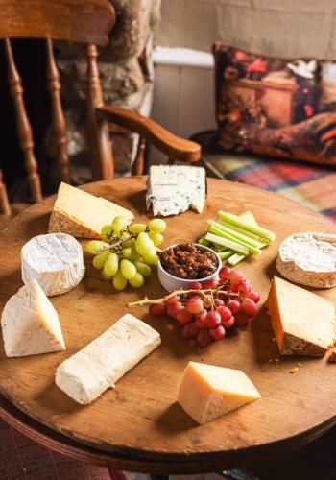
| the celery stick at (247, 226) tip-to-tip length | 94 mm |
| the white ceramic bowl tip-to-tip length | 88 mm |
| deeper object, the white ceramic bowl vs the blue veined cheese at (176, 189) | the blue veined cheese |
| the round soft cheese at (53, 262) aperture needed | 90 mm |
